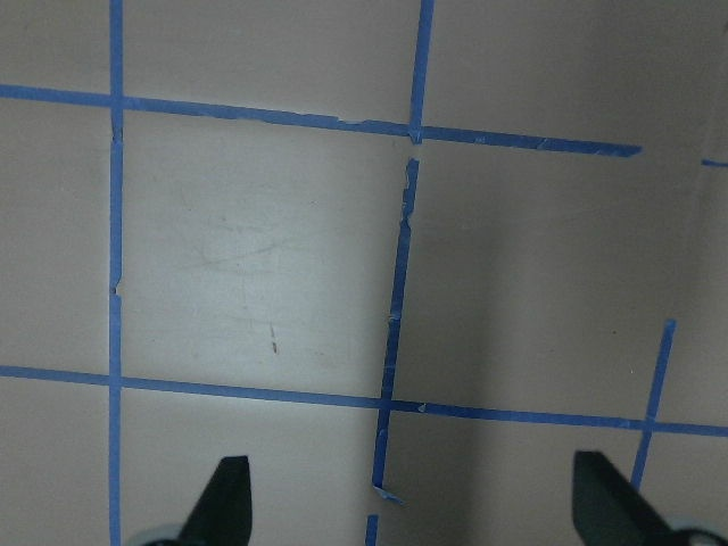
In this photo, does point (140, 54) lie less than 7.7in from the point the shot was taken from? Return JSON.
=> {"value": false}
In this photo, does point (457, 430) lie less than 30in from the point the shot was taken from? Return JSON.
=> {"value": true}
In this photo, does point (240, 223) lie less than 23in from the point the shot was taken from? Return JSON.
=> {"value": true}
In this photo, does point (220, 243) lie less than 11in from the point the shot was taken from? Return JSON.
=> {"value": false}
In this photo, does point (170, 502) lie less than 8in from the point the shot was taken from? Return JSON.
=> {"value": false}
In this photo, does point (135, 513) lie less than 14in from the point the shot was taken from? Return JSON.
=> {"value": false}
